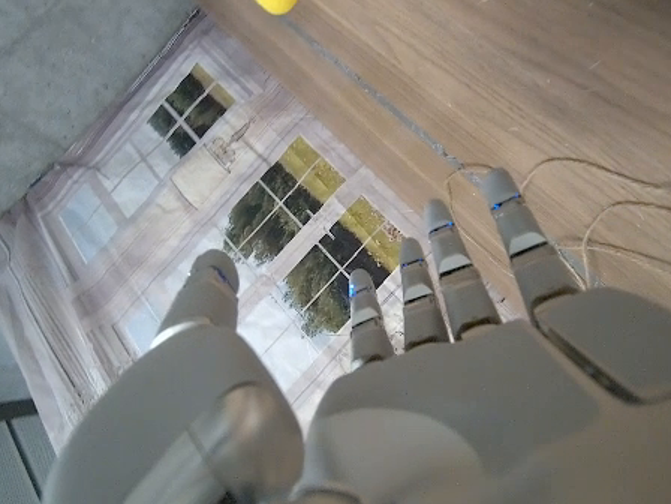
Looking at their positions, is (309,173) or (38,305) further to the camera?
(38,305)

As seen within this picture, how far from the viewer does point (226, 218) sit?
73.7 centimetres

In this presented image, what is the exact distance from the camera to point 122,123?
89.7cm

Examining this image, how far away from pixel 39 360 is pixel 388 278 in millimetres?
794

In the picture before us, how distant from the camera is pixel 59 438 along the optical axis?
27.62 inches

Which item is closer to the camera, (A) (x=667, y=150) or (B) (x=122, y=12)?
(A) (x=667, y=150)

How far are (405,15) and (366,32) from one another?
2.89 inches

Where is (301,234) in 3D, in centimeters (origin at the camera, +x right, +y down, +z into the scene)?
(-6.6, -3.1, 68.0)

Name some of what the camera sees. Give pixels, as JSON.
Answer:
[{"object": "lemon", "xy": [273, 0]}]

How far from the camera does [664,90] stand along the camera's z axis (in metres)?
0.148

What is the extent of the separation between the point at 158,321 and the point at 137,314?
59mm

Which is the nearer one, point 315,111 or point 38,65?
point 315,111

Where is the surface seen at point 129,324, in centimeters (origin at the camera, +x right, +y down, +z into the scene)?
(-44.1, 14.5, 73.7)

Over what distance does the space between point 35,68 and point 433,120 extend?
961mm

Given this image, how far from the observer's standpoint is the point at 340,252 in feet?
2.128

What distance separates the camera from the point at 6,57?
2.558 feet

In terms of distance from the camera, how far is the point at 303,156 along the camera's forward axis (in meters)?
0.725

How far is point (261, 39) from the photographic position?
0.649 metres
